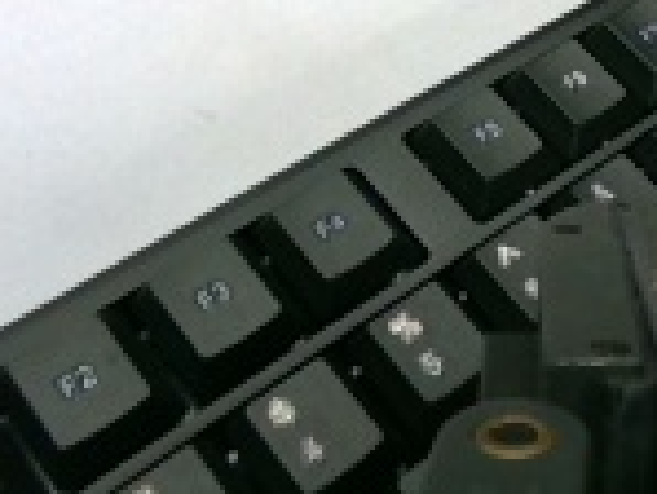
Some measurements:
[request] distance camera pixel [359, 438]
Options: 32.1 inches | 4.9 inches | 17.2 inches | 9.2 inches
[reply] 4.9 inches
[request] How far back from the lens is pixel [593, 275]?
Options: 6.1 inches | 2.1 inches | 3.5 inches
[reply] 3.5 inches
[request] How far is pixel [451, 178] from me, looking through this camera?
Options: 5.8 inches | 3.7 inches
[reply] 5.8 inches
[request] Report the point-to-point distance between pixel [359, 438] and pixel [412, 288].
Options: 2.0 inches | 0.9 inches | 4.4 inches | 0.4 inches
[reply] 0.9 inches
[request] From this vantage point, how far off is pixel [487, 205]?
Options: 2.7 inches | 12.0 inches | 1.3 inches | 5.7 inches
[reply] 5.7 inches
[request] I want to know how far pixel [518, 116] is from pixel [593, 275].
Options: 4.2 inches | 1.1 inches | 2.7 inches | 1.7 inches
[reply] 2.7 inches
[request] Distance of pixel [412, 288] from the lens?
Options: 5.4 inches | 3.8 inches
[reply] 5.4 inches
